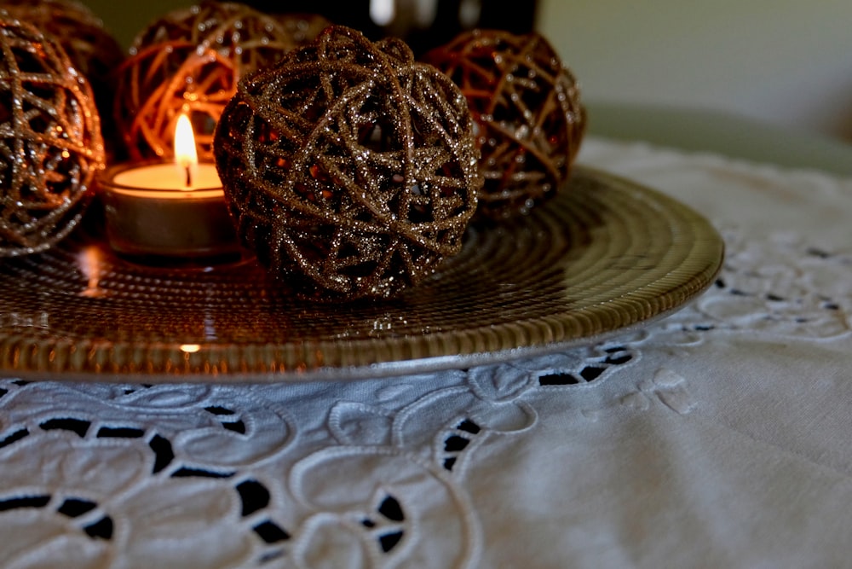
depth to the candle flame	339 mm
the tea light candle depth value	327 mm
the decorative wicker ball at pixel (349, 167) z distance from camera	283 mm
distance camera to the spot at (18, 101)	301 mm
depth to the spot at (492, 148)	346 mm
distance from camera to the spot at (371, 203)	284 mm
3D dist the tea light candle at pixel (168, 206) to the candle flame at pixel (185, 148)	21 mm
